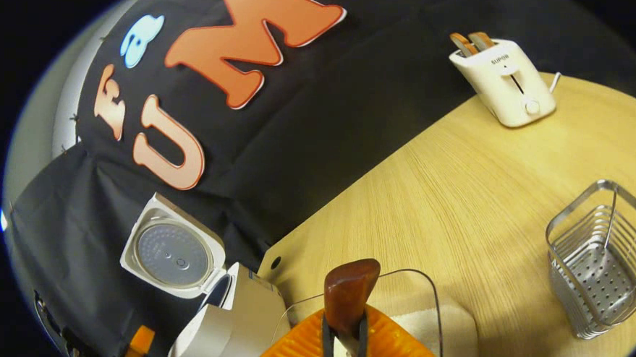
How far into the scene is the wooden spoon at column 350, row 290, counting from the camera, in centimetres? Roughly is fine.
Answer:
The wooden spoon at column 350, row 290 sits about 9 cm away.
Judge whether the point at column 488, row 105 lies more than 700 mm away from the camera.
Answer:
No.
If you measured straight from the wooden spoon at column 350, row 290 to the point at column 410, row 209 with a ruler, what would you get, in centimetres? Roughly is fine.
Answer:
Straight line: 33 cm.
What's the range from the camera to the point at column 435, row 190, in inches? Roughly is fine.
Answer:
Around 15 in.
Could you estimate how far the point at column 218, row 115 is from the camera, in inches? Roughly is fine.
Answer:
Depth: 21 in.
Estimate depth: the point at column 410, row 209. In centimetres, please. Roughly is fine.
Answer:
39 cm from the camera.
